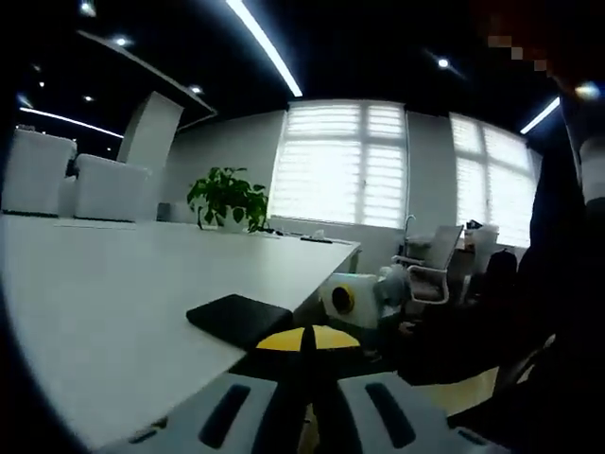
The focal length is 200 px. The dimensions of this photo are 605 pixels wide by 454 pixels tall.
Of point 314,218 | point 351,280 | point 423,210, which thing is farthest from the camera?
point 314,218

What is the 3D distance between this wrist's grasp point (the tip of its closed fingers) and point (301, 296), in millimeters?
48

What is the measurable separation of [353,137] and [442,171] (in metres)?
1.255

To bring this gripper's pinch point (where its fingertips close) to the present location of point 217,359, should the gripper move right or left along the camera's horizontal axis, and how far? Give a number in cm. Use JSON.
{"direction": "left", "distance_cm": 3.7}

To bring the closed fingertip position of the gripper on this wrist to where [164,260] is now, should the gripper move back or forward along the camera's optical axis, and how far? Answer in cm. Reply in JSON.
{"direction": "forward", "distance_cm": 8.2}

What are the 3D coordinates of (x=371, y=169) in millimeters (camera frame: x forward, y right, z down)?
(2310, 781, -753)

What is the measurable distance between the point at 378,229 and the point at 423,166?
0.977m

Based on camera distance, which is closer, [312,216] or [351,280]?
[351,280]

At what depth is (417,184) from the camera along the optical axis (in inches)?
81.91

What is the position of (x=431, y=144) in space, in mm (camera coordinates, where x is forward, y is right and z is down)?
(2025, 1585, -1107)

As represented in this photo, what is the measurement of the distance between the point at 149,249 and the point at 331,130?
8.851 feet

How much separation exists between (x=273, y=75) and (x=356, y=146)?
5.181 feet

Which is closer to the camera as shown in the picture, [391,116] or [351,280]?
[351,280]

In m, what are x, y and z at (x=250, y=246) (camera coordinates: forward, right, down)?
(0.490, -0.147, 0.040)

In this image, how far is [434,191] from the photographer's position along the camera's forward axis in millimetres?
2010

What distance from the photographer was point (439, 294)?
42.61 inches

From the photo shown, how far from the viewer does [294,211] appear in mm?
2569

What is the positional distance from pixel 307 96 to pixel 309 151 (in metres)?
0.991

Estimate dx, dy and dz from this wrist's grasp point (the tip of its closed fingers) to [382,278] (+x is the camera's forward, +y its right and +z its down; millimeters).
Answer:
(52, 73, -5)

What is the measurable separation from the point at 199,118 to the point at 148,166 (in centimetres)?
164.0

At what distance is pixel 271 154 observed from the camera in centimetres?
264.8

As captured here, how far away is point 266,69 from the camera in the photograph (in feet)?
6.660

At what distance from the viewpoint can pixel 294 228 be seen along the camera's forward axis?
8.272 ft

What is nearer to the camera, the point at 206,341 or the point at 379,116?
the point at 206,341

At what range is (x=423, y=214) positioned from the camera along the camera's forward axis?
2045 mm

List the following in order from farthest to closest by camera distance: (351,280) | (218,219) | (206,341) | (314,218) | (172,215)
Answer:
(172,215), (314,218), (218,219), (351,280), (206,341)

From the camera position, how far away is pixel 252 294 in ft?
0.524
